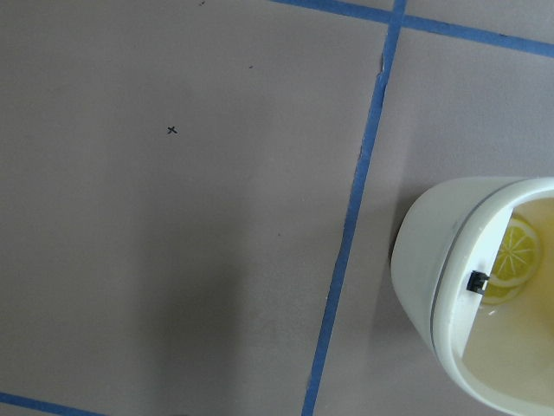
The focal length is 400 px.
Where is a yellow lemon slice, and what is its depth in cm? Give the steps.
Location: (510, 259)
Opposite edges: (507, 287), (529, 226)
Apparent size = √((529 − 507)² + (287 − 226)²) = 65 px
Actual size ≈ 5.4 cm
Distance from the camera = focal length × actual size / apparent size = 400 × 5.4 / 65 = 33.2 cm
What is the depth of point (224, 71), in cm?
33.8
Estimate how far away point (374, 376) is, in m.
0.364
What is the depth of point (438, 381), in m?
0.363
